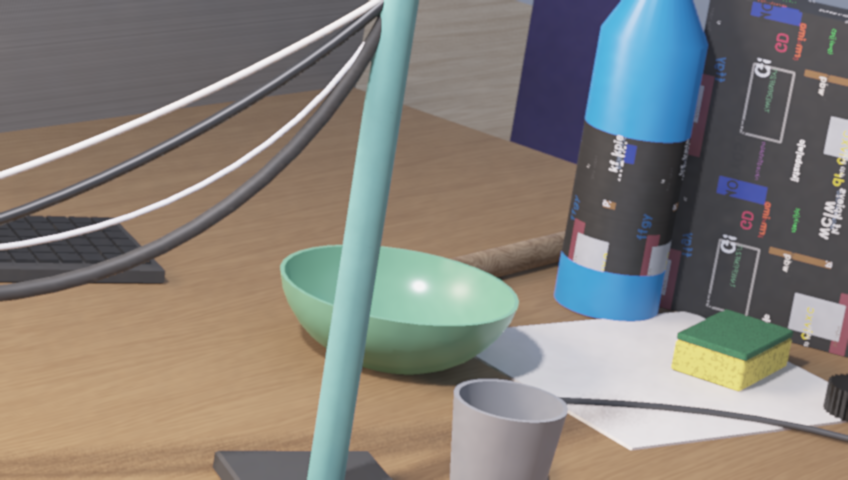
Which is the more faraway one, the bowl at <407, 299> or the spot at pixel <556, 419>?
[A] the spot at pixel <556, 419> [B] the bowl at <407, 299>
[B]
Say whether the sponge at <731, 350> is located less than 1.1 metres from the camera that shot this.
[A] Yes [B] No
[B]
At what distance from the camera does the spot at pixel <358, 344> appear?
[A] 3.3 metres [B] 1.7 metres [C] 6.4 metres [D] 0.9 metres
[B]
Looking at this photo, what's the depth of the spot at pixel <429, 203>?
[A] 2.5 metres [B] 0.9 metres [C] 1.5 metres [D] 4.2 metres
[A]
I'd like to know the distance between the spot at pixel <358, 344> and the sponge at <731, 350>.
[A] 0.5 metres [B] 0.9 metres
[A]
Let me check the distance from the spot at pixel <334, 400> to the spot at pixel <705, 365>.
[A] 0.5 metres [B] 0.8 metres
[A]
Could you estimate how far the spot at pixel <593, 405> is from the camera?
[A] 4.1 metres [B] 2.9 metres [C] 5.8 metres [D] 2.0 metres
[D]
